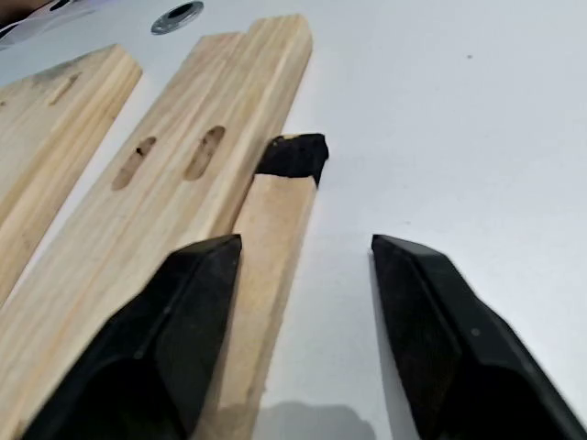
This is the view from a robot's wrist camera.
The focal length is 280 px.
Operator: Which is the more faraway one, point (307,224) or point (360,382)? Return JSON.
Robot: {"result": "point (307,224)"}
Operator: how far away is point (268,234) from the camera in this shot
Report lengths in millimetres. A rough figure will do. Return JSON.
Robot: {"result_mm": 106}
Operator: What's the camera depth reading for the short black-capped bar seen at (274,220) in millimetres? A rough figure will do. Return JSON.
Robot: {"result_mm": 109}
Operator: Say the depth of point (570,190). Report lengths in millimetres. A rough figure will do. Return JSON.
Robot: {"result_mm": 95}
Operator: Check whether the distance from the camera to point (394,201) exceeds 200mm. Return JSON.
Robot: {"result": false}
Operator: Point (221,62) from the short black-capped bar seen at (274,220), distance in millimetres? A rough figure will do. Return JSON.
Robot: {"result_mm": 120}
